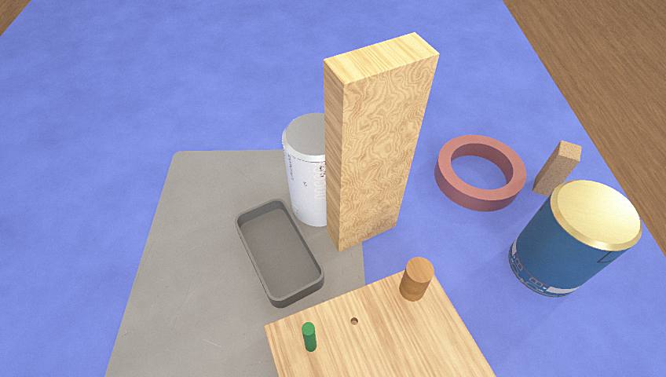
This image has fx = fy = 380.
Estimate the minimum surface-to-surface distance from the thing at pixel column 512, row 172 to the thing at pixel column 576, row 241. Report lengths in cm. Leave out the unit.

4

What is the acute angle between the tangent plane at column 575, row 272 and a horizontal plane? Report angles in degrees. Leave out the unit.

90

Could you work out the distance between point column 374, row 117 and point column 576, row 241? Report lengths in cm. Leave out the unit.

20

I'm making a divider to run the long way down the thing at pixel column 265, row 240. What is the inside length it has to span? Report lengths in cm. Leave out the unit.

11

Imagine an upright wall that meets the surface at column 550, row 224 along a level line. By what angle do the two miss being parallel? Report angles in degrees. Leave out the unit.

0

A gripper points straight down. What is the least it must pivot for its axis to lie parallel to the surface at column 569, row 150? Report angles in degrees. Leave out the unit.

90

